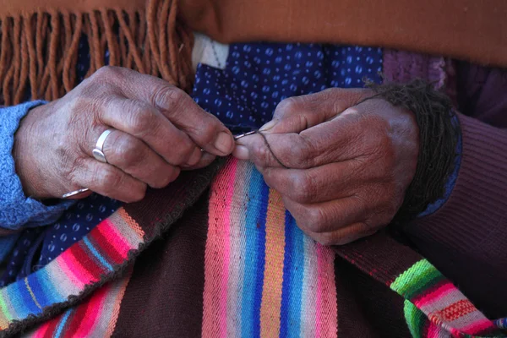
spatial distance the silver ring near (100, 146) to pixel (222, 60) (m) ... 0.174
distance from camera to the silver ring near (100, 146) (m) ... 0.492
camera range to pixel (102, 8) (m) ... 0.592
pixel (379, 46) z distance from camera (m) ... 0.610
